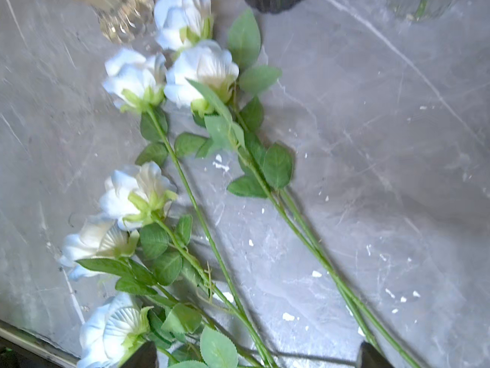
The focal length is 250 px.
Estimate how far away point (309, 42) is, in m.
0.313
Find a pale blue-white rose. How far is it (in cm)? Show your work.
Pixel: (182, 7)
Endpoints: (157, 27), (210, 7)
Apparent span = √((210 - 157)² + (27 - 7)²) = 57 px
Actual span ≈ 6.9 cm
Depth = focal length × actual span / apparent span = 250 × 6.9 / 57 = 30.3 cm
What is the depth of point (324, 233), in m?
0.282
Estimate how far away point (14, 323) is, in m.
0.378
